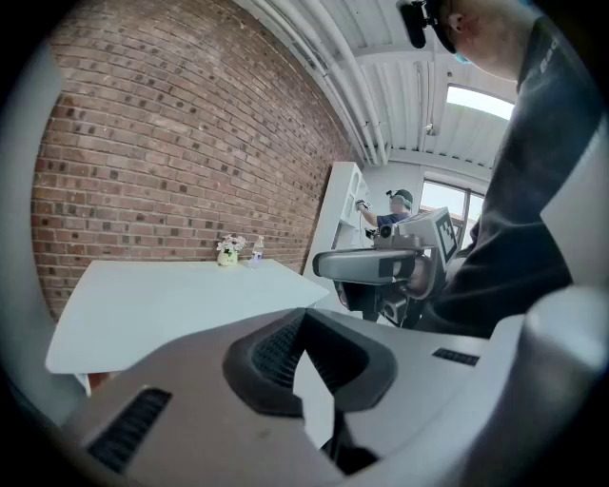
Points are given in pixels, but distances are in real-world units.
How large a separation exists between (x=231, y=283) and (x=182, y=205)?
489mm

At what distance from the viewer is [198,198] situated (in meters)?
0.662

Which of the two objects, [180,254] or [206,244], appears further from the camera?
[206,244]

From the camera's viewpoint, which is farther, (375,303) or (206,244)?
(206,244)

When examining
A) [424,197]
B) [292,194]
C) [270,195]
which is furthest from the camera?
[424,197]

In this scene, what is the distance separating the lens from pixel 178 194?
1.874ft

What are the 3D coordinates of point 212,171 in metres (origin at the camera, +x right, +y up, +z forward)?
(-0.518, 0.395, 0.676)

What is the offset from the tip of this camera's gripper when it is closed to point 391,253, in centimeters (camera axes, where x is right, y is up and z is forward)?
(7.8, 4.2, 2.0)

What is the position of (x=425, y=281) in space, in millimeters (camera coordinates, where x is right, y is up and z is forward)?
(130, -42, 125)

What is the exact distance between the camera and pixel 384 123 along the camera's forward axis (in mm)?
1669

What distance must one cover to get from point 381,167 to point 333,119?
1.574m

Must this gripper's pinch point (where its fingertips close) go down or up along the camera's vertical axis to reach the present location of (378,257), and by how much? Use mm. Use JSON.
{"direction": "up", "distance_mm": 39}

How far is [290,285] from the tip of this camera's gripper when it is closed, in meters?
0.778

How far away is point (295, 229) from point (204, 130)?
3.639ft

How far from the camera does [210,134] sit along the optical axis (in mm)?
586

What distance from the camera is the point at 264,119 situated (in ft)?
2.591

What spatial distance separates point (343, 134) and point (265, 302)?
2.163 metres

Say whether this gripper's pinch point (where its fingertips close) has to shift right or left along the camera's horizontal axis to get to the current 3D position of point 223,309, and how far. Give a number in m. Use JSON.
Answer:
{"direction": "left", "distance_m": 0.321}

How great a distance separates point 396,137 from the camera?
194.9cm

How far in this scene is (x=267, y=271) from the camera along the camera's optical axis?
0.956m

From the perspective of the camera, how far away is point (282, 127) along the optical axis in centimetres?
93.0

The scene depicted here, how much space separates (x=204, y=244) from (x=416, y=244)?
0.963 m

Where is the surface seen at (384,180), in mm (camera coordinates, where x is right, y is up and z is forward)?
(1544, 1197, 2443)

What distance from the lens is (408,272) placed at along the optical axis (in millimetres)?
133

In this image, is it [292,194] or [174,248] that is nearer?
[174,248]

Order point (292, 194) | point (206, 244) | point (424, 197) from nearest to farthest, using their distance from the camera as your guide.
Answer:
point (206, 244) → point (292, 194) → point (424, 197)

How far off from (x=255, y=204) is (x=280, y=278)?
1.795ft
